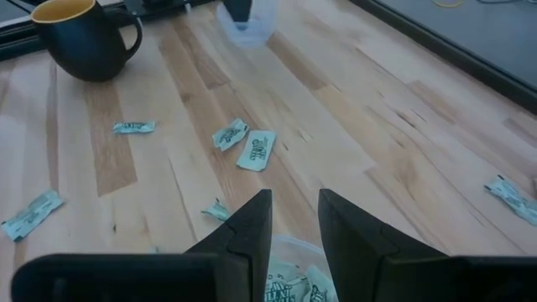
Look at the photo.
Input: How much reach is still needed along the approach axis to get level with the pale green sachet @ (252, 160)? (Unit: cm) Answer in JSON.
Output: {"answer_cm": 21.6}
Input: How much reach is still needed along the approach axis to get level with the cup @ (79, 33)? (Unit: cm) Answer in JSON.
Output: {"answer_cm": 32.7}
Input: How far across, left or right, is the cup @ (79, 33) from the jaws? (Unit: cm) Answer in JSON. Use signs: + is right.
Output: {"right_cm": -28.5}
